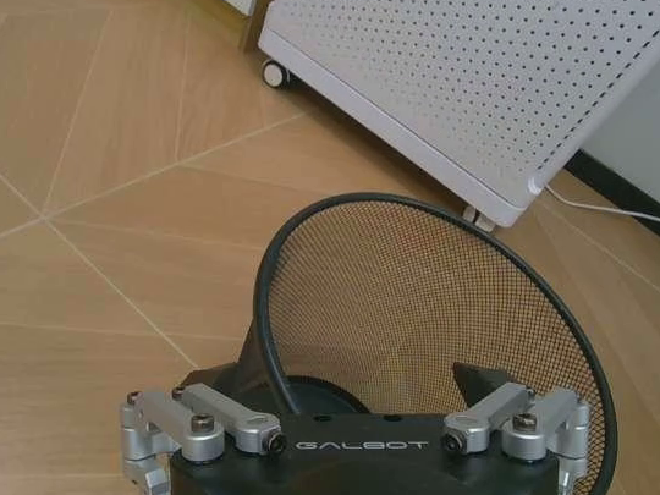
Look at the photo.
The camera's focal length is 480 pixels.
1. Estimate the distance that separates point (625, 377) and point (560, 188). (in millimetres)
~486 millimetres
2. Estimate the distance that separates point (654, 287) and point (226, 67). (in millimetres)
~931 millimetres
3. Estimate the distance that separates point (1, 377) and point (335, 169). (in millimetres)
~557 millimetres
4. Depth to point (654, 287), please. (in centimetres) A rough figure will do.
About 95 centimetres from the camera.
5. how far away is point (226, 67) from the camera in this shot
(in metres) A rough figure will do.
Point (226, 67) sits about 0.90 metres away.
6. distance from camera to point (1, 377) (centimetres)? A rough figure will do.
It's roughly 41 centimetres from the lens.
